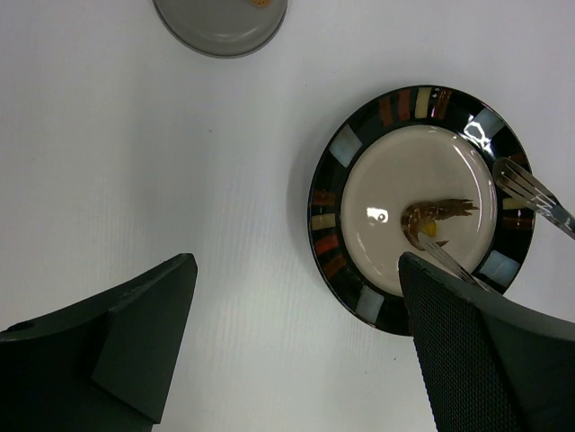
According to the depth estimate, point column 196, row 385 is 12.2 inches from the camera.
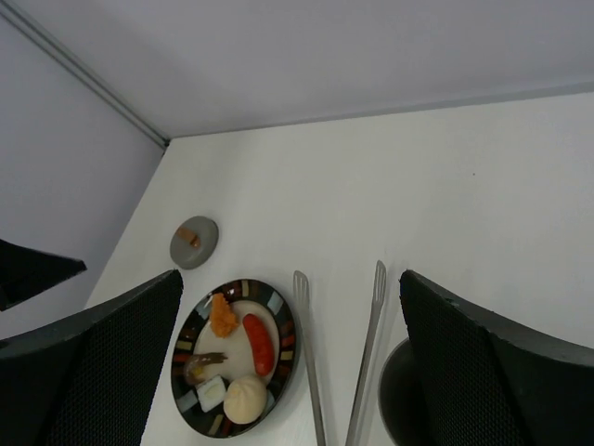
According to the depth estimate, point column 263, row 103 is 29.3 inches from the camera.
